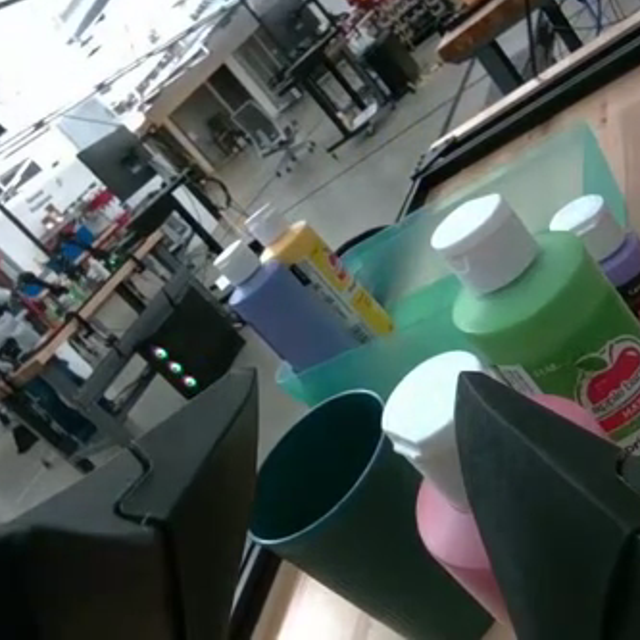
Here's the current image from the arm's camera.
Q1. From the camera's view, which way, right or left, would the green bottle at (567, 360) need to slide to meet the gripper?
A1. left

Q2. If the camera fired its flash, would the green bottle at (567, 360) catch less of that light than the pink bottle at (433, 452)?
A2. yes

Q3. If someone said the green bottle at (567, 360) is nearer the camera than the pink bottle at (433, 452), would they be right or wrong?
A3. wrong

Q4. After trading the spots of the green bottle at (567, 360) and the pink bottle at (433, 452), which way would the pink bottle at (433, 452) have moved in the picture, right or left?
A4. right

